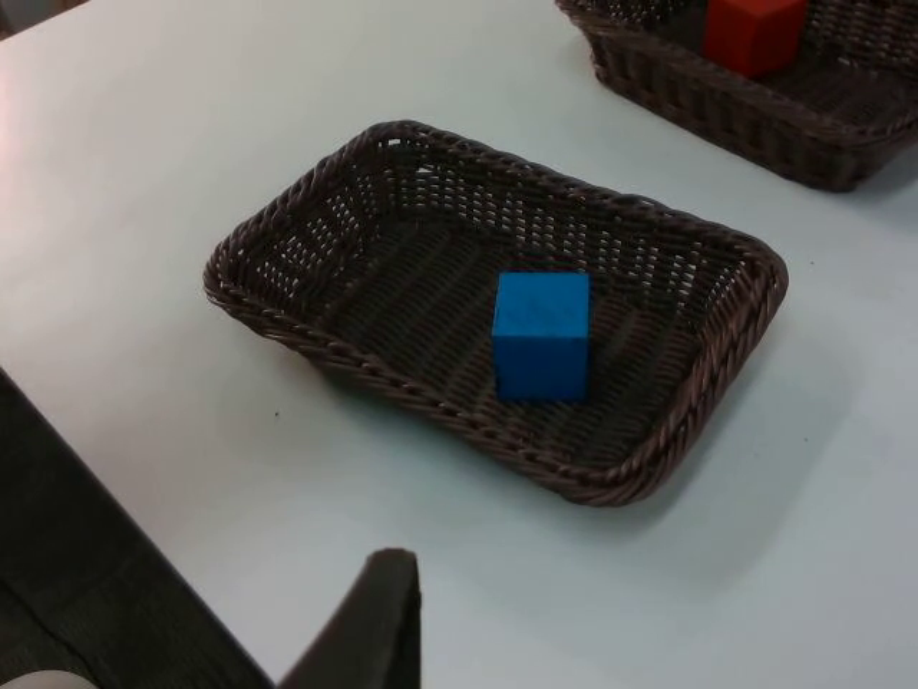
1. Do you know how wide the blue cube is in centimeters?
4.8cm
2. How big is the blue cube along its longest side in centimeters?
6.9cm
